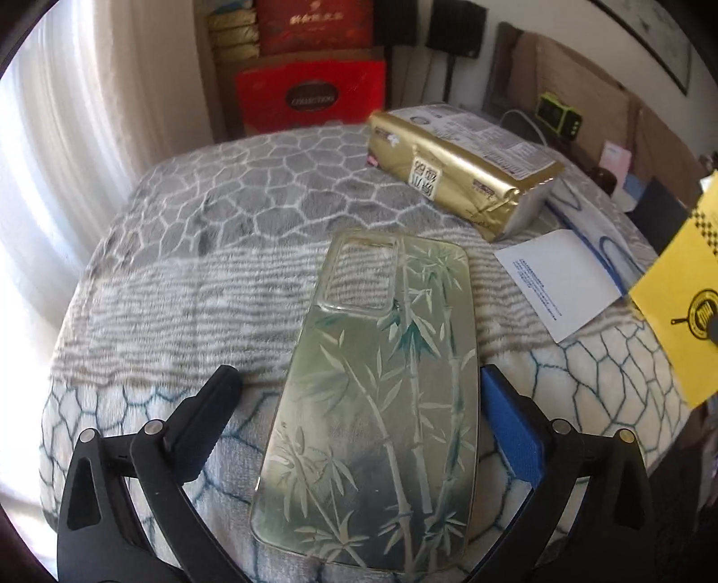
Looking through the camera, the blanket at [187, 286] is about 14.4 centimetres away.
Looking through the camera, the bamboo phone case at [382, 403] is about 9.4 centimetres away.
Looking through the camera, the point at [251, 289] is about 14.2 centimetres away.
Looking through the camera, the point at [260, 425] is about 9.7 centimetres away.
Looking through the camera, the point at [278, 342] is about 12.2 centimetres away.
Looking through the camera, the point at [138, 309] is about 13.4 centimetres away.
